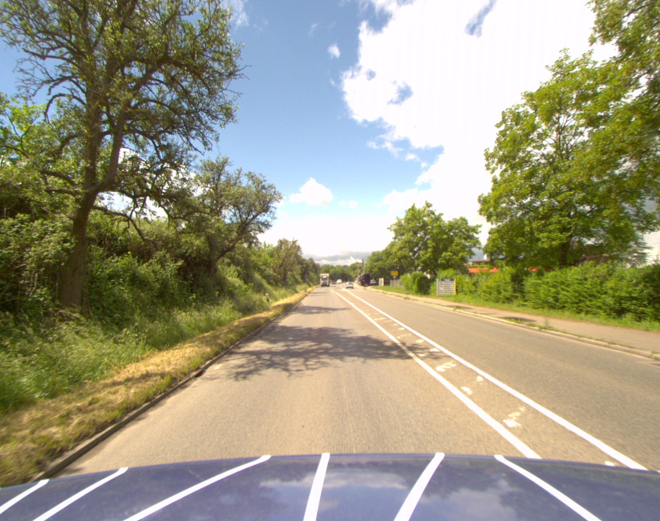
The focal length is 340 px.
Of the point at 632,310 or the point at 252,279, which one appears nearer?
the point at 632,310

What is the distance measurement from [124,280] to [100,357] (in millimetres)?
5677

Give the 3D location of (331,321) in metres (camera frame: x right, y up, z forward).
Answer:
(0.07, -2.59, 14.04)

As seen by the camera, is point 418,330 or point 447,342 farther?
point 418,330

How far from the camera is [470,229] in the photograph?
35874 millimetres

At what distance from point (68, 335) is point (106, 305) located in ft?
5.38

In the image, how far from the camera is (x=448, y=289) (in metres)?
28.2

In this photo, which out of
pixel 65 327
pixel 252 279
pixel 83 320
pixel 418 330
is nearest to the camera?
pixel 65 327

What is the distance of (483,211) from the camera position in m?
19.9

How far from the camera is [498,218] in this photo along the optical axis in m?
17.8

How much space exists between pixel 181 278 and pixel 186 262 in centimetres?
148

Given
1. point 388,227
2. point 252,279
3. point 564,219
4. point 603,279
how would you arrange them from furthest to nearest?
point 388,227
point 252,279
point 564,219
point 603,279

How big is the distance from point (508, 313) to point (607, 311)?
3.94 m

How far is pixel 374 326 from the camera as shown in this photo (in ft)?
38.8

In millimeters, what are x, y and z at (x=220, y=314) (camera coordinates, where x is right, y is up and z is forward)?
(-4976, -2492, 15142)

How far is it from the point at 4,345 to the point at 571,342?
42.5 feet

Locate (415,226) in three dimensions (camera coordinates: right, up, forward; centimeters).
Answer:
(868, 330, 3482)

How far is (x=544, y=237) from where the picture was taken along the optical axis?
1533 cm

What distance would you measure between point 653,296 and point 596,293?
237cm

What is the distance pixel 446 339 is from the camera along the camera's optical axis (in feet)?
30.8

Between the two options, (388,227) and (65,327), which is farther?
(388,227)

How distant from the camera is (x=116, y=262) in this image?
41.0 ft

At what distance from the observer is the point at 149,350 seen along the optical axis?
27.6 ft
